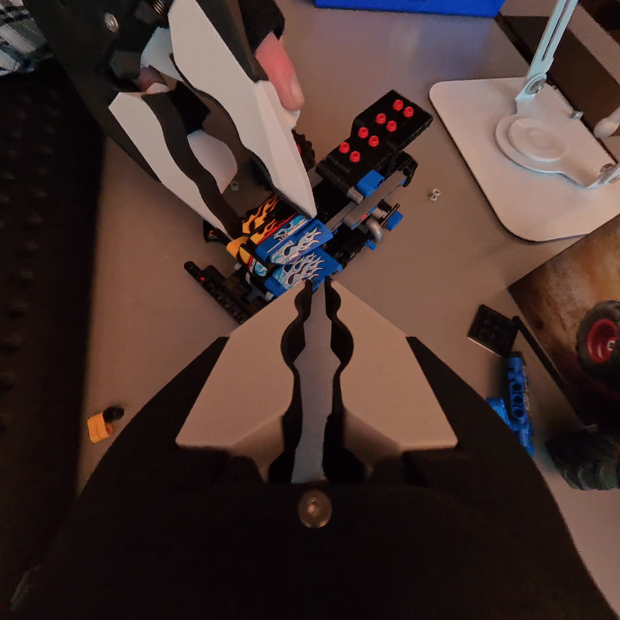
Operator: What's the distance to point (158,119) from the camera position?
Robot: 149 millimeters.
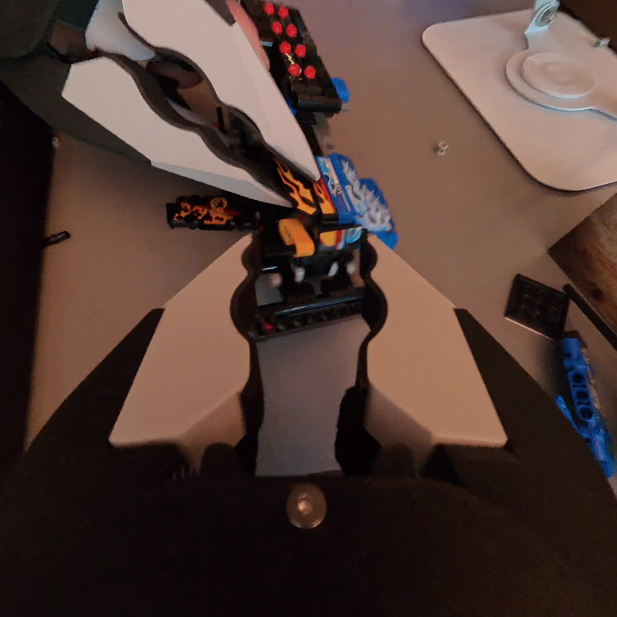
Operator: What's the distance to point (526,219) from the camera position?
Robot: 229 millimeters.
